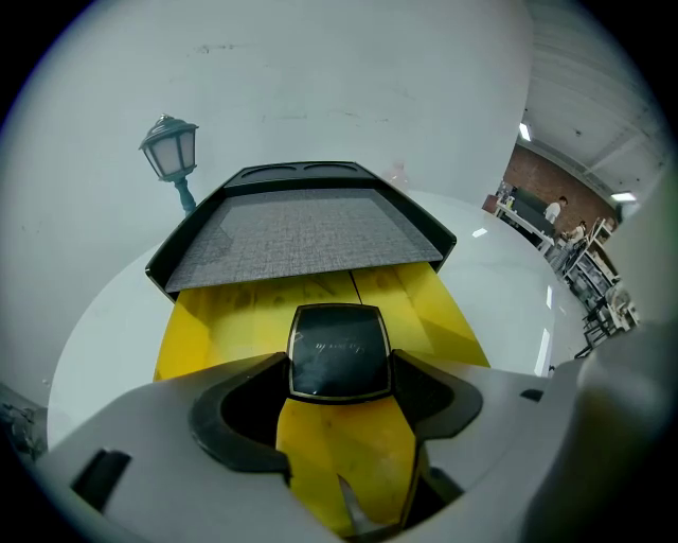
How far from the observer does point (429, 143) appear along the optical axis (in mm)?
399

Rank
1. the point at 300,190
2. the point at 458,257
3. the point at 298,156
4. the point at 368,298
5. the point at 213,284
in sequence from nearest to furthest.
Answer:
1. the point at 213,284
2. the point at 368,298
3. the point at 300,190
4. the point at 458,257
5. the point at 298,156

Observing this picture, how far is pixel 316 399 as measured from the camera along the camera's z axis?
0.287 feet

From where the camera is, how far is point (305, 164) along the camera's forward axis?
0.23 metres

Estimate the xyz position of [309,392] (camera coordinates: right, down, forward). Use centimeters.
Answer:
(-1.9, 7.7, 8.9)

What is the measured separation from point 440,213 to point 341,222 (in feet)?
1.08

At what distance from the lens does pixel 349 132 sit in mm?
292

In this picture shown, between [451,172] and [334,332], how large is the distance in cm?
80.2

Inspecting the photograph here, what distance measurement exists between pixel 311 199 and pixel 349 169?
0.389 ft

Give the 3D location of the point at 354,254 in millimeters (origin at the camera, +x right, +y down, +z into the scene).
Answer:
(11, -15, 109)

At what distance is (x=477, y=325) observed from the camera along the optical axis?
138mm

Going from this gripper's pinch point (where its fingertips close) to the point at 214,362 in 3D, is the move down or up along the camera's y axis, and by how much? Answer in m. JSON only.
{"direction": "down", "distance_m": 0.020}

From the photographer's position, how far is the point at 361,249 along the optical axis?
0.369 ft

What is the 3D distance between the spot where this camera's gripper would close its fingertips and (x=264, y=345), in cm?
7.2

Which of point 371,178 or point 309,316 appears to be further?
point 371,178

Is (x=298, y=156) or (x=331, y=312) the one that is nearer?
(x=331, y=312)

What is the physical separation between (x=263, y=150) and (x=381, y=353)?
14.74 inches

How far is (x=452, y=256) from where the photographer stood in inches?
8.63

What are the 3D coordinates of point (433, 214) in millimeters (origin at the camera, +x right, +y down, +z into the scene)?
(219, -141, 323)

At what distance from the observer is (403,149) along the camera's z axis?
0.38 metres

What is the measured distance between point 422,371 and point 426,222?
4.34 inches

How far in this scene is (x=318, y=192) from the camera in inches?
7.01

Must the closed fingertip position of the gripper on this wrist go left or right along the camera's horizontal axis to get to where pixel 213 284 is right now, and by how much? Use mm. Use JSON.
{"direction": "left", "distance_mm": 86}

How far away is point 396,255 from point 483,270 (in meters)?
0.21

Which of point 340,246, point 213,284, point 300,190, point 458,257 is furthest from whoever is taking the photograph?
point 458,257

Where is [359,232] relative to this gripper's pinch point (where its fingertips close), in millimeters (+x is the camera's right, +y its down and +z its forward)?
(9, -88, 16)
